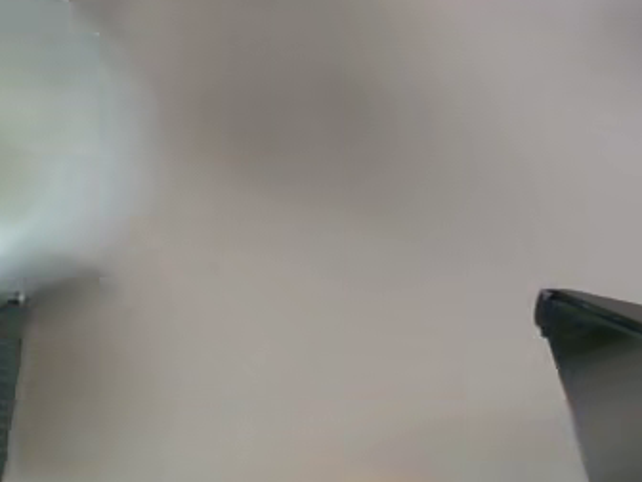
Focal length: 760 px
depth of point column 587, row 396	96 millimeters
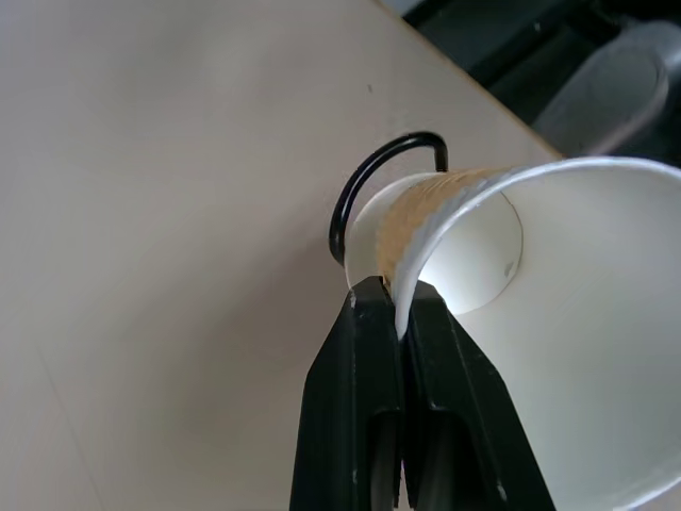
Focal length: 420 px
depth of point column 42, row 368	323 millimeters
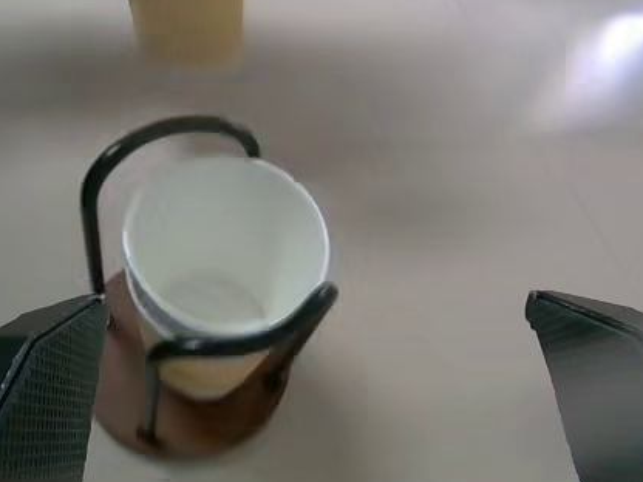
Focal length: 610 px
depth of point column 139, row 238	210 millimeters
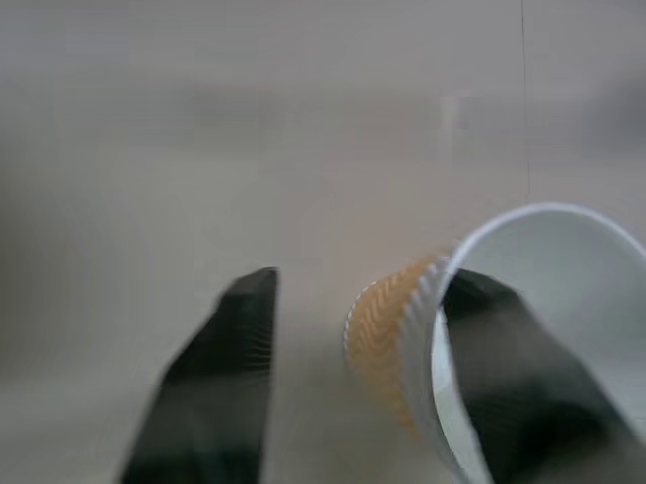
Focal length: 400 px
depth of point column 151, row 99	144 millimeters
